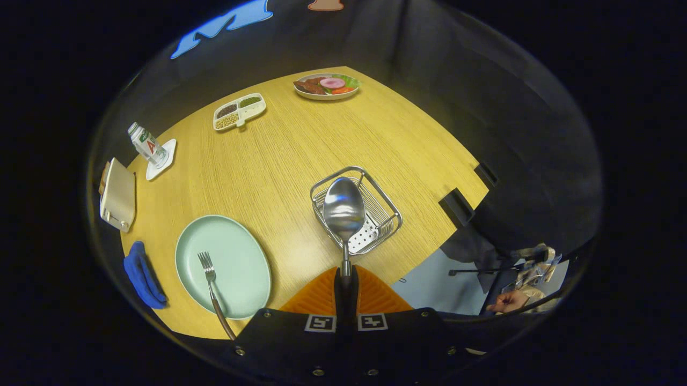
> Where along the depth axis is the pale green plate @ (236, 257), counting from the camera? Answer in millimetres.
212 millimetres
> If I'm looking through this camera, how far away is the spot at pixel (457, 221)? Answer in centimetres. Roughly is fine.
28 centimetres
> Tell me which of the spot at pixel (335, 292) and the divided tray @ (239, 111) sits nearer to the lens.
the spot at pixel (335, 292)
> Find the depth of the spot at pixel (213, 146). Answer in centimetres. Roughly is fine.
31 centimetres
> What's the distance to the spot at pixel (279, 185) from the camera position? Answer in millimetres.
287 millimetres
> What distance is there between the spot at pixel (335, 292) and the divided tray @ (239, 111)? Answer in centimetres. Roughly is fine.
52 centimetres
